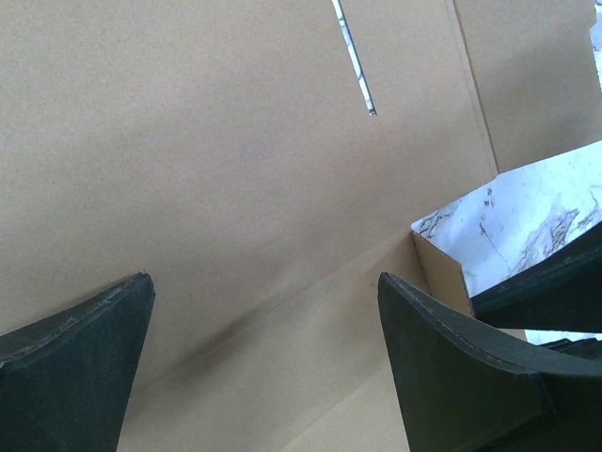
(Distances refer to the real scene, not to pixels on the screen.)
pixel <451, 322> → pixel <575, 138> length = 25.6 cm
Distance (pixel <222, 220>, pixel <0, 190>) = 7.6 cm
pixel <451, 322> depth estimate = 9.8 cm
